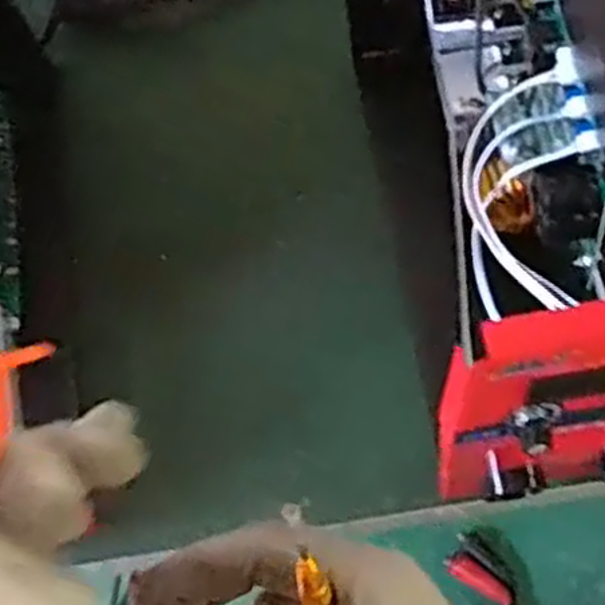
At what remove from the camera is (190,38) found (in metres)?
0.778

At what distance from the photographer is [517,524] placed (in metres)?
1.760

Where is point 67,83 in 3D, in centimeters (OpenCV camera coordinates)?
(-17.2, -16.6, 77.1)

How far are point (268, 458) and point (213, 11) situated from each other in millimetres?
356

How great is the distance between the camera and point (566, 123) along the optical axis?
51.5 cm

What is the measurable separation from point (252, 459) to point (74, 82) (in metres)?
0.325

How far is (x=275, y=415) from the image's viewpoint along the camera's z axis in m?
0.668

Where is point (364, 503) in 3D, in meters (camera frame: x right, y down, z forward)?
(0.041, 0.128, 0.610)

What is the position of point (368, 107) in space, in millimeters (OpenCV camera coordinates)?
(49, -139, 685)

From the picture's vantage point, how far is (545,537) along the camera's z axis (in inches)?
68.02

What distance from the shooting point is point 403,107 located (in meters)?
0.663

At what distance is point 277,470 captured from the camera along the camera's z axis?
64.6cm

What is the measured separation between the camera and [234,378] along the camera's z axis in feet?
2.279

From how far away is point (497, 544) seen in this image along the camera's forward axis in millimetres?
1354
